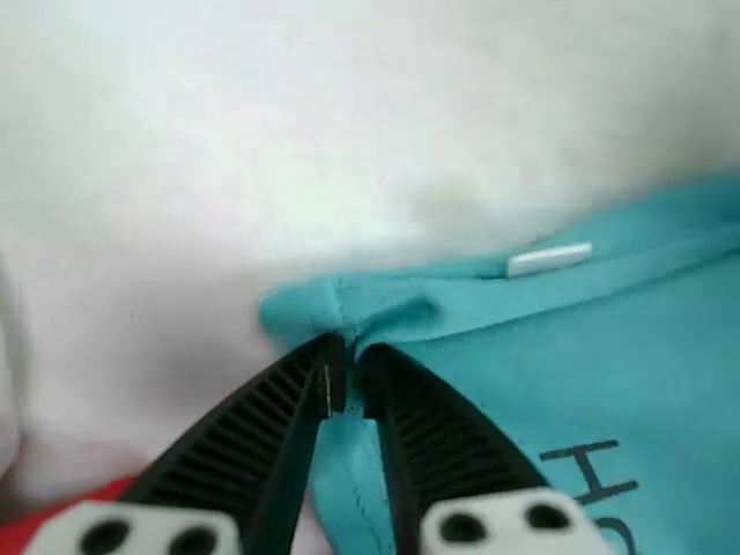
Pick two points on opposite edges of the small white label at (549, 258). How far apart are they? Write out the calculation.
Actual size ≈ 2.0 cm
Edge pixels: (506, 267), (591, 251)
Size in pixels = sqrt((591 - 506)^2 + (267 - 251)^2) = 86 px
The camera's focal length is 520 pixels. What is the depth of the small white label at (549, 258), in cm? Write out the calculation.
Distance = focal length * actual size / size in pixels = 520 * 2.0 / 86 = 12.1 cm
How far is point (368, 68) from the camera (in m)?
0.11
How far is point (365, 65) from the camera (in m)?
0.11
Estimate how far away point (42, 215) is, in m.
0.12
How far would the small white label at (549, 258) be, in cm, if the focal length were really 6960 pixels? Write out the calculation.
Distance = focal length * actual size / size in pixels = 6960 * 2.0 / 86 = 161.9 cm
